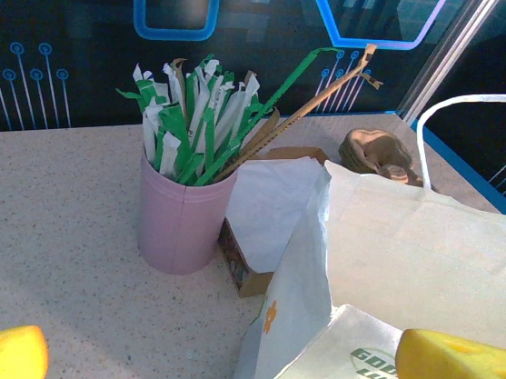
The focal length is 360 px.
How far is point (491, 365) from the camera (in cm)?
7.0
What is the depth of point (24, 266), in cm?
41.7
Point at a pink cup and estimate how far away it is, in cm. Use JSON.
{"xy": [182, 217], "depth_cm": 36.6}
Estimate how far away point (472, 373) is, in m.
0.07
